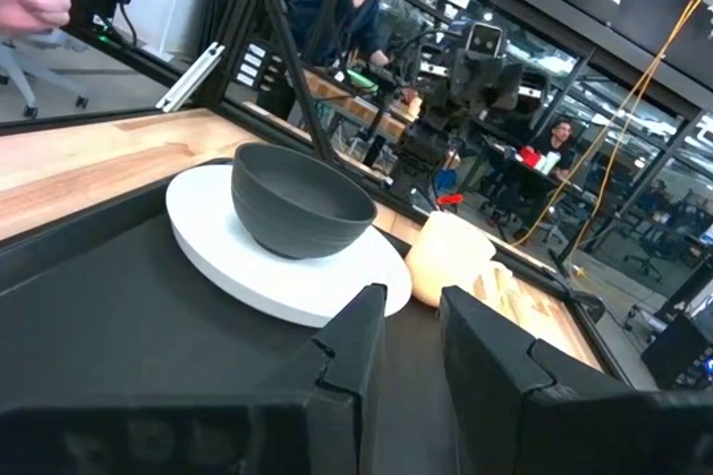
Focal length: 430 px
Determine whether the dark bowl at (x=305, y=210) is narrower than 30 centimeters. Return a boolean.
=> true
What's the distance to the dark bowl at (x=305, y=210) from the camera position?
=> 36.8 centimeters
